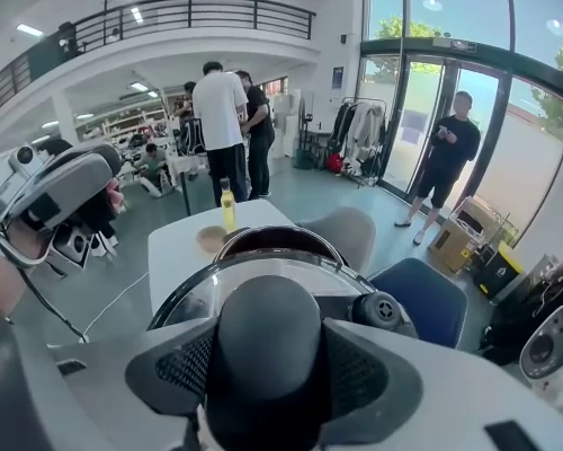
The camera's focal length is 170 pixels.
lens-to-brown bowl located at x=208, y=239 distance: 0.69 metres
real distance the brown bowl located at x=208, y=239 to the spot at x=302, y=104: 5.00 metres
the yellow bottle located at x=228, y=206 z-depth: 0.73 metres
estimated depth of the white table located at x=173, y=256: 0.63 metres
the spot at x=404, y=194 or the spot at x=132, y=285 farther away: the spot at x=404, y=194
